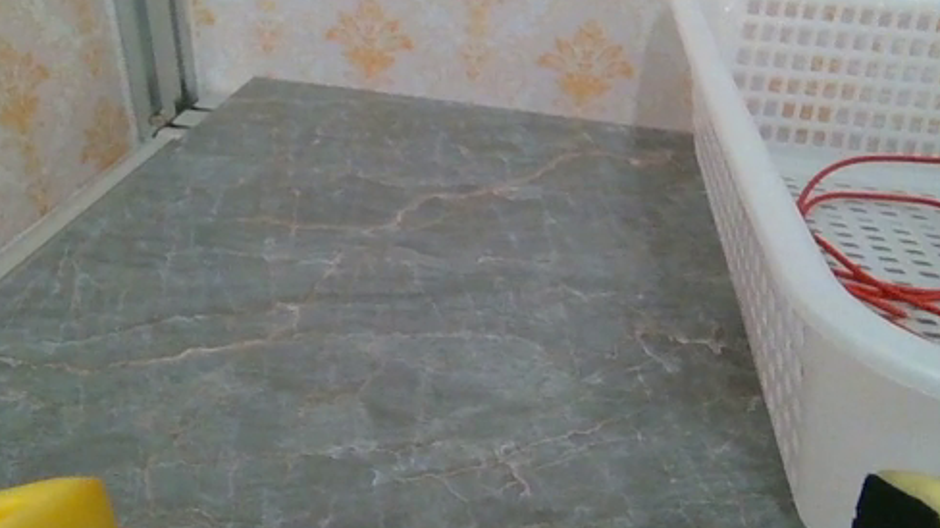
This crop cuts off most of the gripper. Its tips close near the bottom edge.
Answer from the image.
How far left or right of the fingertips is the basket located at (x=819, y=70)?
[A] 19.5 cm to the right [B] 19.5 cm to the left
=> A
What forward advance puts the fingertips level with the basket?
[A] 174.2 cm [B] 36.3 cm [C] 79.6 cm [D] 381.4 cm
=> B
